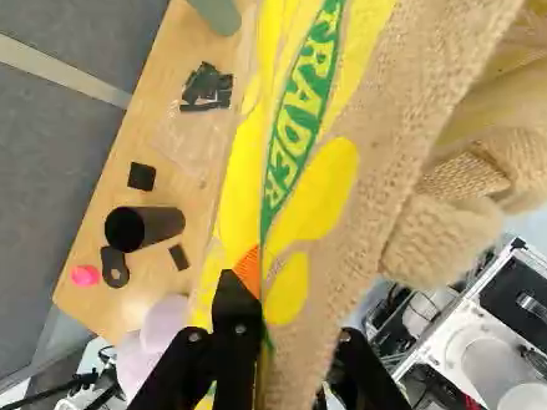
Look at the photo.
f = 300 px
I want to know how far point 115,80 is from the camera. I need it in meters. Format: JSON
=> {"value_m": 0.678}
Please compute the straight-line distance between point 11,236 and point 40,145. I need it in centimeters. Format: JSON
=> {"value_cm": 21.5}
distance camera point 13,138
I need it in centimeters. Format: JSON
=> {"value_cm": 55.2}
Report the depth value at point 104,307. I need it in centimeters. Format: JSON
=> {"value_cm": 73.0}
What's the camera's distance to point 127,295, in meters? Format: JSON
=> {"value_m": 0.715}
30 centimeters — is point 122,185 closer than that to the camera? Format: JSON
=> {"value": false}
